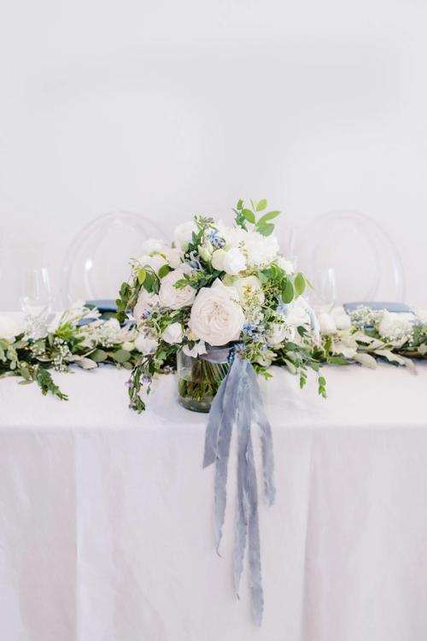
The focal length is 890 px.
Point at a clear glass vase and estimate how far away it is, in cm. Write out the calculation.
Pixel: (201, 377)
Endpoints: (184, 407), (220, 346)
Apparent size = √((220 − 184)² + (407 − 346)²) = 71 px
Real size ≈ 14.6 cm
Depth = focal length × real size / apparent size = 890 × 14.6 / 71 = 183.0 cm
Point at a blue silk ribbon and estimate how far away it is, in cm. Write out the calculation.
Pixel: (216, 450)
Endpoints: (234, 353), (257, 622)
Apparent size = √((257 − 234)² + (622 − 353)²) = 270 px
Real size ≈ 54.2 cm
Depth = focal length × real size / apparent size = 890 × 54.2 / 270 = 178.7 cm
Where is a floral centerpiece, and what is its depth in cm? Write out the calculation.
Pixel: (217, 306)
Endpoints: (130, 381), (285, 258)
Apparent size = √((285 − 130)² + (381 − 258)²) = 198 px
Real size ≈ 39.3 cm
Depth = focal length × real size / apparent size = 890 × 39.3 / 198 = 176.7 cm
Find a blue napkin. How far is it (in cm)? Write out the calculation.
Pixel: (378, 306)
Endpoints: (343, 305), (410, 308)
Apparent size = √((410 − 343)² + (308 − 305)²) = 67 px
Real size ≈ 20.1 cm
Depth = focal length × real size / apparent size = 890 × 20.1 / 67 = 267.0 cm
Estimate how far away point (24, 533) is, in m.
1.843
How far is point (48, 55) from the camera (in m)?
3.314
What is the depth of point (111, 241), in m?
3.268
